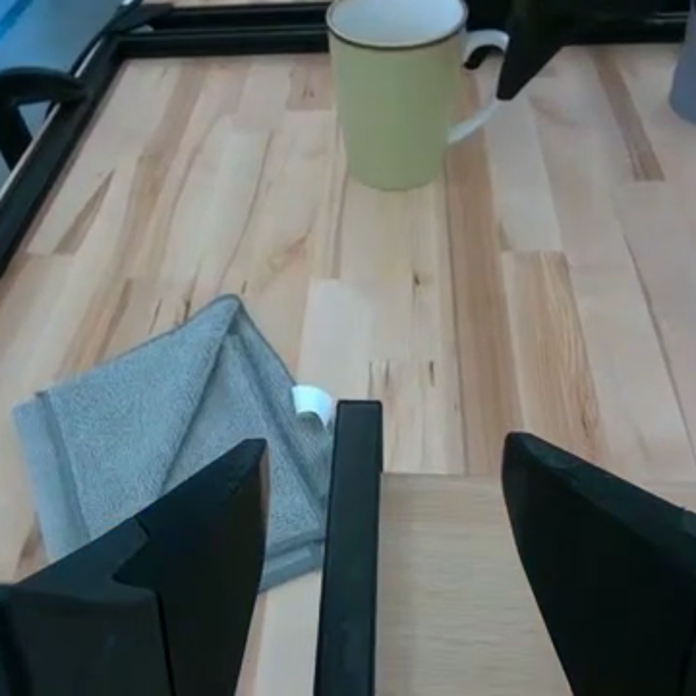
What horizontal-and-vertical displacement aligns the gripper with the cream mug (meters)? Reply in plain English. Shift 0.038 metres to the right and 0.104 metres up.
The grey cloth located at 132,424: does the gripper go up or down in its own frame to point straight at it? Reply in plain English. In the tool frame, the vertical direction toward the grey cloth located at 132,424 is down.
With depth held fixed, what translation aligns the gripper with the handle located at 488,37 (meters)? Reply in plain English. Correction is 0.104 metres to the right and 0.116 metres up.
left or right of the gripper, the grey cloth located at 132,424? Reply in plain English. Looks like left.
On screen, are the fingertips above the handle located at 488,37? No.
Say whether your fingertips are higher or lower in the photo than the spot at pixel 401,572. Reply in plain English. The fingertips are higher in the photo.
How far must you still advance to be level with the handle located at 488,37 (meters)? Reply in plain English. 0.397 metres from the fingertips.
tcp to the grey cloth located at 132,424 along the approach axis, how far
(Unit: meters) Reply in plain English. Roughly 0.215 metres.
